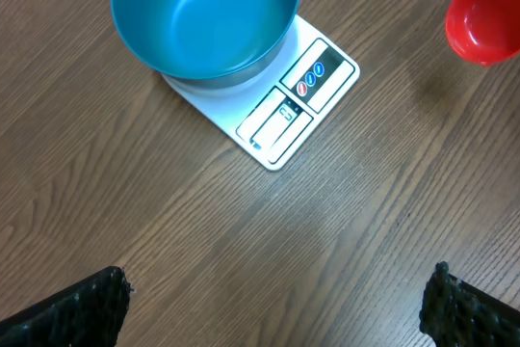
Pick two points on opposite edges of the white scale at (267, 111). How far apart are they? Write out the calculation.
True span ≈ 15.1 cm
Edges: (219, 126), (307, 23)
Apparent span = √((307 - 219)² + (126 - 23)²) = 135 px
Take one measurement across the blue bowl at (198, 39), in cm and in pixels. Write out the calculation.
True span ≈ 14.2 cm
Edges: (123, 40), (280, 40)
Apparent span = 280 - 123 = 157 px
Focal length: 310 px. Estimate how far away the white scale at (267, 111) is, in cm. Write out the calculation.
Distance from the camera = focal length × true span / apparent span = 310 × 15.1 / 135 = 34.7 cm
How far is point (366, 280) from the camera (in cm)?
32.9
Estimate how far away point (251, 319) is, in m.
0.329
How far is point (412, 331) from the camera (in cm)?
32.0
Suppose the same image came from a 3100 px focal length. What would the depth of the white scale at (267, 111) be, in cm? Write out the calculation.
Distance from the camera = focal length × true span / apparent span = 3100 × 15.1 / 135 = 346.7 cm
